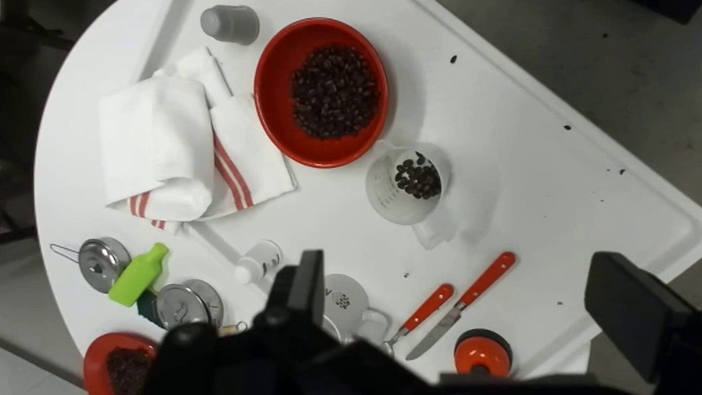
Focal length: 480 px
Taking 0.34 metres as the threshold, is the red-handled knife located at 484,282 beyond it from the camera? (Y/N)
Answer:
Y
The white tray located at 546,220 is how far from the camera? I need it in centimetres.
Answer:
54.1 centimetres
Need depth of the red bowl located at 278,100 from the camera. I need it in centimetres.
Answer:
59.7 centimetres
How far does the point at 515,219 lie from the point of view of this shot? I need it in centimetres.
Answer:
55.4 centimetres
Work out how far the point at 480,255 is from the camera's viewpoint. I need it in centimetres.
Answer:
58.0 centimetres
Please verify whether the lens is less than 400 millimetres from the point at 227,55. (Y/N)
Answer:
N
